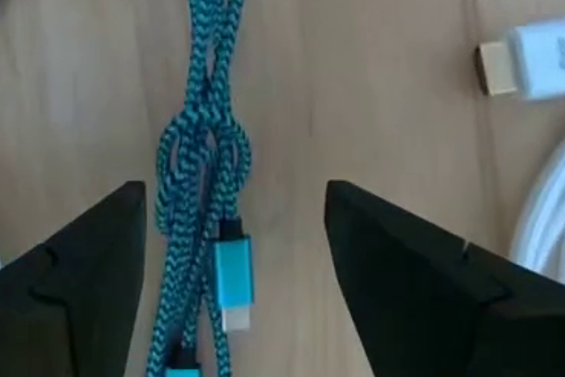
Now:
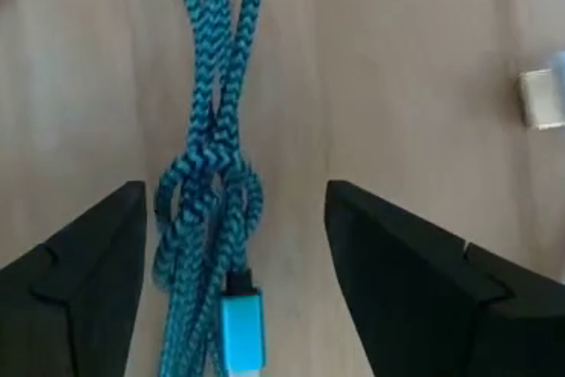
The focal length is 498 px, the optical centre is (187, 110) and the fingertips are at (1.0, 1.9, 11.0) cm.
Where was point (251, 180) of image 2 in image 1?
[240, 135]
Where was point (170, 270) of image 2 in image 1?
[169, 213]
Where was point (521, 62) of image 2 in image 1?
[482, 37]
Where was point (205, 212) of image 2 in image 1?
[201, 163]
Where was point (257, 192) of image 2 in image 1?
[246, 147]
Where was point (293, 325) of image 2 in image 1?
[281, 277]
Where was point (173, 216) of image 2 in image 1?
[172, 166]
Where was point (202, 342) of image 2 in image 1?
[198, 284]
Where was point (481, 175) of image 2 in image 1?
[447, 139]
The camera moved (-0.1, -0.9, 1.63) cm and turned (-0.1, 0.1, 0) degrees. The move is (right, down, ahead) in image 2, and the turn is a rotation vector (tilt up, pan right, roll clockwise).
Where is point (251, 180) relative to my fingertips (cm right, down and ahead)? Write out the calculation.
In image 1: (240, 135)
Lens distortion: small
Corrected for the turn = (240, 135) rotated by (0.1, -0.1, 0) degrees = (239, 134)
Shift in y = 134 - 180 = -46 px
Pixels from centre = 134 - 110 = 24 px
Depth = (focal length · move down - pixels from centre · move ahead) / shift = (498 · (-0.9) - 24 · 1.63) / (-46) = (-448.2 - 39.12) / (-46) = -487.32 / (-46) = 10.6 cm
Right of the camera = (x - centre x) · depth / focal length = (251 - 187) · 10.6 / 498 = 1.4 cm
Down from the camera = (y - centre y) · depth / focal length = (180 - 110) · 10.6 / 498 = 1.5 cm
Offset = (right, down, depth) - fingertips = (1.4, 1.5, 10.6) - (1.0, 1.9, 11.0) = (0.4, -0.4, -0.4) cm
Between the fingers? yes
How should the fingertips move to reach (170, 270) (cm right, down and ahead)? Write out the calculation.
In image 1: (169, 213)
Lens distortion: small
Corrected for the turn = (169, 213) rotated by (0.1, -0.1, 0) degrees = (168, 212)
Shift in y = 212 - 270 = -58 px
Pixels from centre = 212 - 110 = 102 px
Depth = (focal length · move down - pixels from centre · move ahead) / shift = (498 · (-0.9) - 102 · 1.63) / (-58) = (-448.2 - 166.26) / (-58) = -614.46 / (-58) = 10.6 cm
Right of the camera = (x - centre x) · depth / focal length = (170 - 187) · 10.6 / 498 = -0.4 cm
Down from the camera = (y - centre y) · depth / focal length = (270 - 110) · 10.6 / 498 = 3.4 cm
Offset = (right, down, depth) - fingertips = (-0.4, 3.4, 10.6) - (1.0, 1.9, 11.0) = (-1.4, 1.5, -0.4) cm
Between the fingers? maybe
